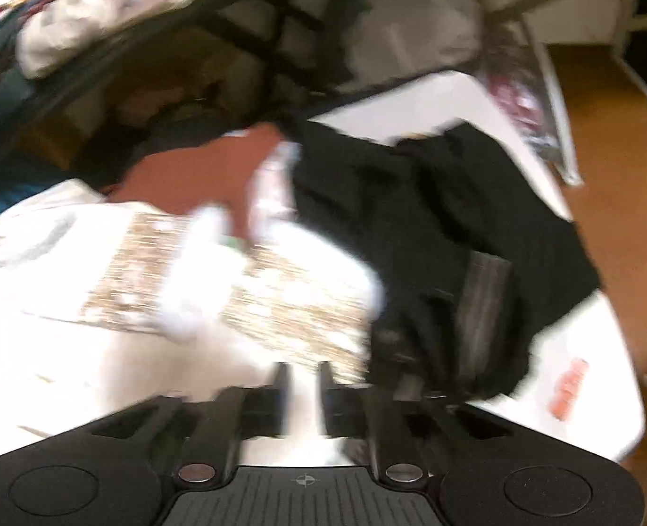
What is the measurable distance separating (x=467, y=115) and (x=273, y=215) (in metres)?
0.25

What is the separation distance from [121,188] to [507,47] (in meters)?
0.88

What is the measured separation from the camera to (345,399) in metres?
0.09

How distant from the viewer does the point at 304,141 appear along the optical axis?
0.35 metres

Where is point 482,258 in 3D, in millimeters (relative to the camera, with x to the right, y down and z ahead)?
(119, -5, 246)

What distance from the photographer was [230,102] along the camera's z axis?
830 mm

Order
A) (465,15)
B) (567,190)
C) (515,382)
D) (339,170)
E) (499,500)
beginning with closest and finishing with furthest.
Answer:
(499,500) → (515,382) → (339,170) → (465,15) → (567,190)

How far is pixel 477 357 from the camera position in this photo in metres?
0.23

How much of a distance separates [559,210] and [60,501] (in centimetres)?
37.5

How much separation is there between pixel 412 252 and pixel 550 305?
4.69 inches

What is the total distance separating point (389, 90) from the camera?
1.343 feet

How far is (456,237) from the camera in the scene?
0.873 ft

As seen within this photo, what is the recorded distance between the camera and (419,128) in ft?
1.20

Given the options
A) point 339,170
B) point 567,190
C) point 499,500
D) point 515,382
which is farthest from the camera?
point 567,190

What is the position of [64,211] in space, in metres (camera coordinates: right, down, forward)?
(-0.243, -0.054, 0.268)

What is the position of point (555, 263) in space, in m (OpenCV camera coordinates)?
(0.192, -0.003, 0.247)

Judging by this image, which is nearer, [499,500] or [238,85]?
[499,500]

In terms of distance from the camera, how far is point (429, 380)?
24.4cm

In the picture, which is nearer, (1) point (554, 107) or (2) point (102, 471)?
(2) point (102, 471)

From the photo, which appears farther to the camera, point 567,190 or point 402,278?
point 567,190

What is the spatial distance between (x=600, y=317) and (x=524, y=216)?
121 mm

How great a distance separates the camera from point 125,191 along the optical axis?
33.0 centimetres
